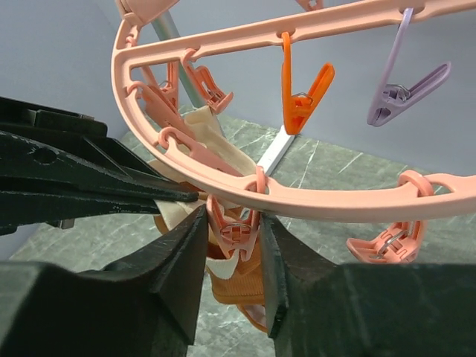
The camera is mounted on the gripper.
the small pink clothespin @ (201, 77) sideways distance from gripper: Left: 1.0 inches.
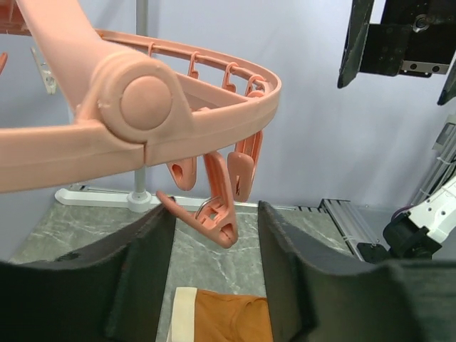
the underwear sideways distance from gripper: Left: 1.1 inches.
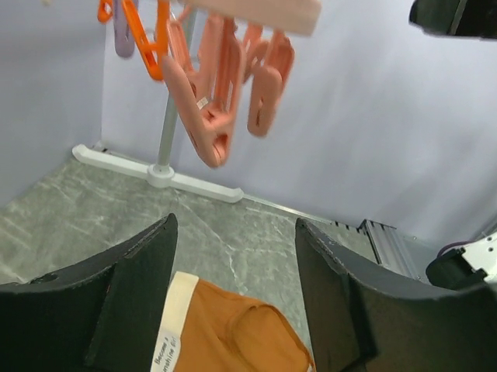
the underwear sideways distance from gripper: Left: 1.5 inches.
